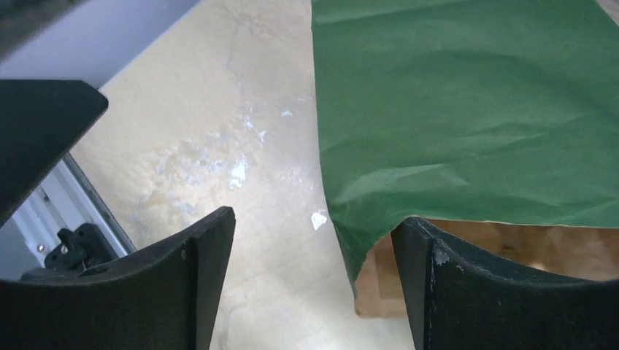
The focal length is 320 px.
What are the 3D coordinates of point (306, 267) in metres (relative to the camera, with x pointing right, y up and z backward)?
(-0.009, -0.095, -0.337)

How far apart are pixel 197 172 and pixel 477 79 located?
0.308m

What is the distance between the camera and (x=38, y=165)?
3.83 inches

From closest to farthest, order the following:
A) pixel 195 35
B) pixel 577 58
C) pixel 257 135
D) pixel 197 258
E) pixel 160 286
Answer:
pixel 160 286, pixel 197 258, pixel 577 58, pixel 257 135, pixel 195 35

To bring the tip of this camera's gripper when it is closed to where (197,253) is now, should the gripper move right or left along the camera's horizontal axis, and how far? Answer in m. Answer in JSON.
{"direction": "left", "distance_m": 0.036}

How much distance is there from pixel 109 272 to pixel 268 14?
16.51 inches

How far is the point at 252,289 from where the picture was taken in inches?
13.37

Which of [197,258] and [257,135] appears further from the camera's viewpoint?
[257,135]

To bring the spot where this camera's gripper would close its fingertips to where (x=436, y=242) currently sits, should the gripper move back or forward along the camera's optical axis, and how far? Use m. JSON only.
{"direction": "back", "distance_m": 0.052}

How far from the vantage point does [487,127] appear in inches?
8.78

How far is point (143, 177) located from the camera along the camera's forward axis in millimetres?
387

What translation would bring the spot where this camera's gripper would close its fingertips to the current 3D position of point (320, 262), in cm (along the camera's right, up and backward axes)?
(0.7, -7.3, -18.6)

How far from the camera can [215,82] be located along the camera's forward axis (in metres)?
0.404

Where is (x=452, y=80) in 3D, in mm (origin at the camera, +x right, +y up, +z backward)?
(105, 76, -240)

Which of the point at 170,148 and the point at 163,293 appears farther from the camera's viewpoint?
the point at 170,148

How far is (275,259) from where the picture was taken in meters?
0.343

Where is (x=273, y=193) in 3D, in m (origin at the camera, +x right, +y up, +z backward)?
(-0.048, -0.016, -0.360)

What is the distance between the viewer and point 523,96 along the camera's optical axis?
0.229 meters

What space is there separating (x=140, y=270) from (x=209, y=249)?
3.8 centimetres

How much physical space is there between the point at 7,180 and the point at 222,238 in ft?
0.223

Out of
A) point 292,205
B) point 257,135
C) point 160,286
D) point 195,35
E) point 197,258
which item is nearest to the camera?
point 160,286

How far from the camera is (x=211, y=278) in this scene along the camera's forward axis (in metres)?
0.113

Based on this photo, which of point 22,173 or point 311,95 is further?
point 311,95

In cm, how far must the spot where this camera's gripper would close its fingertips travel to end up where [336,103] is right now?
12.6

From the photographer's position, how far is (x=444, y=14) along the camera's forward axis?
258mm

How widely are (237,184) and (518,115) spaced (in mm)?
282

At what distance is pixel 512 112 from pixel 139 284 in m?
0.250
